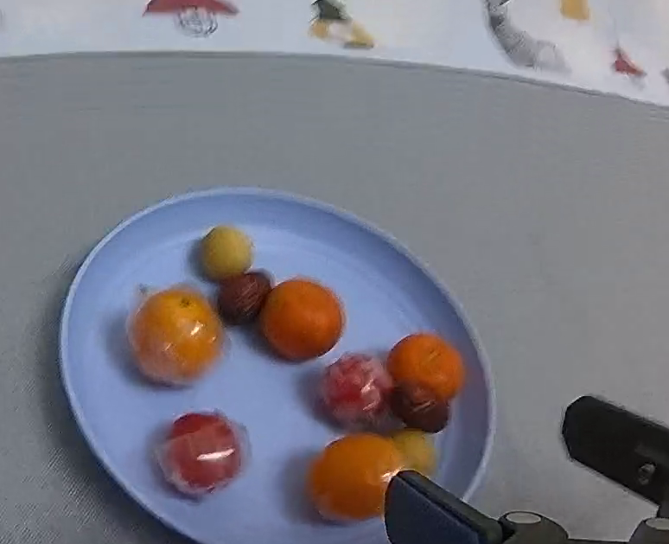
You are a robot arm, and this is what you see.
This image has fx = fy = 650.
> distance from camera to the spot at (136,2)?
Around 48.2 cm
> Does the camera see the spot at (200,504) from a shorter distance than the spot at (466,300)?
Yep
> Please determine how far apart the spot at (39,160) and the spot at (136,2) are.
Around 21.2 cm
